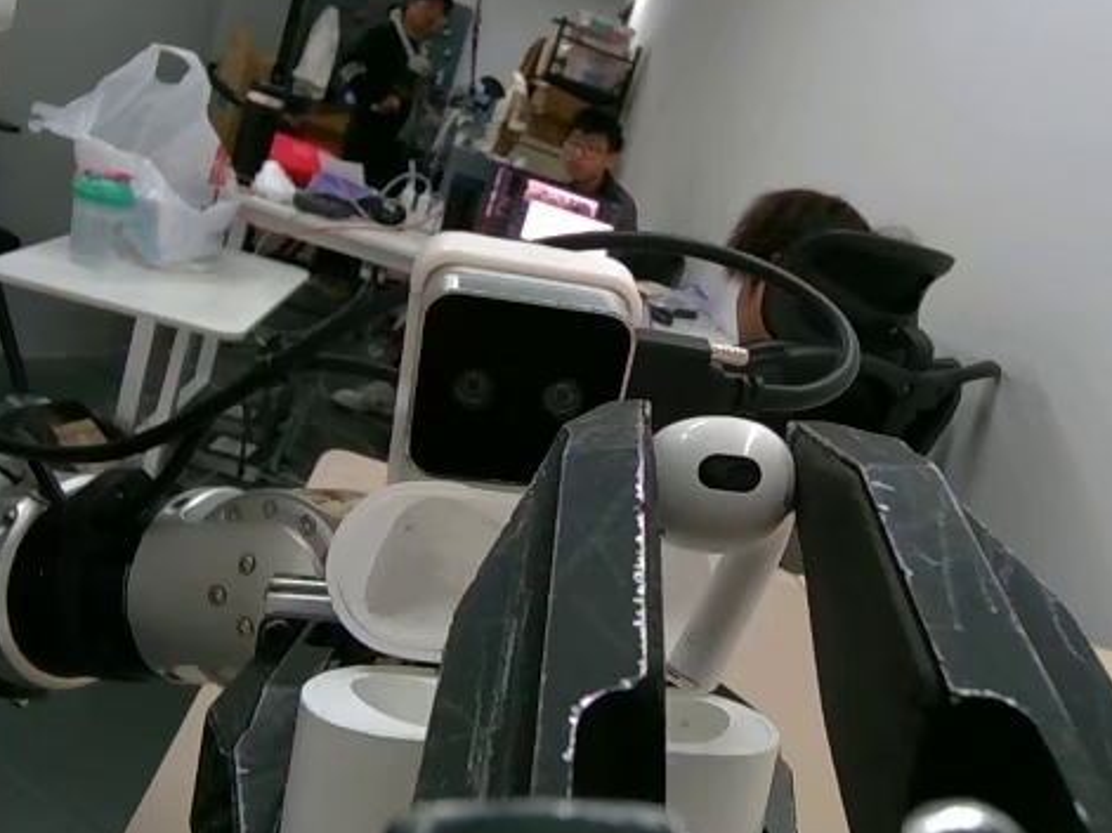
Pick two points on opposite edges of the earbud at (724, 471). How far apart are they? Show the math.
True size ≈ 1.4 cm
Edges: (720, 417), (732, 549)
Size in the image = √((732 − 720)² + (549 − 417)²) = 133 px
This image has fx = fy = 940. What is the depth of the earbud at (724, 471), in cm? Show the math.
Distance = focal length × true size / size in the image = 940 × 1.4 / 133 = 9.9 cm
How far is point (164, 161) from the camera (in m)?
1.438
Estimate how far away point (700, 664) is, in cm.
14.6
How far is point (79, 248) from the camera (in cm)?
141.7
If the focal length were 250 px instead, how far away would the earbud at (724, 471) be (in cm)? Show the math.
Distance = focal length × true size / size in the image = 250 × 1.4 / 133 = 2.6 cm
